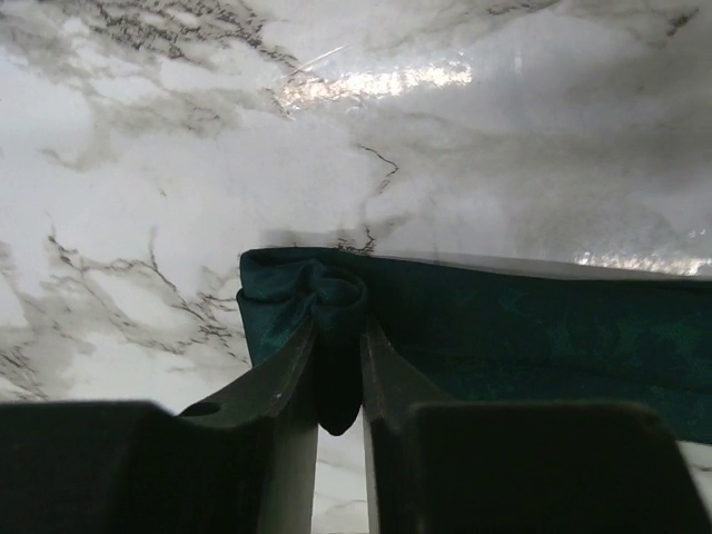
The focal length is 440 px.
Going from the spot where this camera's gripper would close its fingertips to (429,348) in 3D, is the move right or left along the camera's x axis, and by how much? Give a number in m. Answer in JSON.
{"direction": "right", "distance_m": 0.031}

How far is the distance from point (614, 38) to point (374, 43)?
6.7 cm

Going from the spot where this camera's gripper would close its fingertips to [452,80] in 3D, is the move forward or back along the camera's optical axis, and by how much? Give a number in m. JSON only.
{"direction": "back", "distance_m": 0.019}

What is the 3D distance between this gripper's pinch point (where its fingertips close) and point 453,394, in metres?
0.049

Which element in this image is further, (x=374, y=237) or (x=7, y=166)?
(x=7, y=166)

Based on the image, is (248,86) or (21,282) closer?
(248,86)

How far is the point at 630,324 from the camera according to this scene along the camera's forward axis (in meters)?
0.133

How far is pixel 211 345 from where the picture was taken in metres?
0.189

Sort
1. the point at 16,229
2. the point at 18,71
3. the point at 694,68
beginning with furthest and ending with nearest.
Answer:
1. the point at 16,229
2. the point at 18,71
3. the point at 694,68

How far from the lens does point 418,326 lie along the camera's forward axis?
15.1 centimetres

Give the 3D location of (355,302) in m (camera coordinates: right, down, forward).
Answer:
(-0.001, 0.009, 0.136)

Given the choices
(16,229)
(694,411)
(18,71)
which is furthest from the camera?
(16,229)

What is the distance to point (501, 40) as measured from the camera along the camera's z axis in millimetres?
123

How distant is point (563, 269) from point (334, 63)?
0.323ft

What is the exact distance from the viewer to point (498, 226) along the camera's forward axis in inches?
5.54

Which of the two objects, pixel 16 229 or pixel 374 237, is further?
pixel 16 229

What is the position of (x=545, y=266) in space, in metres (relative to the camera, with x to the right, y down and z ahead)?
(0.061, -0.002, 0.141)

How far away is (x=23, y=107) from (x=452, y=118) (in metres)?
0.169

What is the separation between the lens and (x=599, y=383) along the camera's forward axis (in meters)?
0.142

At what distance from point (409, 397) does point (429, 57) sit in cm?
10.1

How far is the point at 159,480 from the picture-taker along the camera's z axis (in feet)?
0.122

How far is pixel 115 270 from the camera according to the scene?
0.189 meters

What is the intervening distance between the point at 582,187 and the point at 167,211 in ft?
0.490

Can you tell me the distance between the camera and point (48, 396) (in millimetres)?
231

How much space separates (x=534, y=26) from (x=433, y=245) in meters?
0.070

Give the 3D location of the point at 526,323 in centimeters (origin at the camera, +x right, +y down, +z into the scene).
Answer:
(5.4, 1.6, 14.1)

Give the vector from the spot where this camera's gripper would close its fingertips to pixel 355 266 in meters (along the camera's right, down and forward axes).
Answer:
(0.005, -0.021, 0.005)
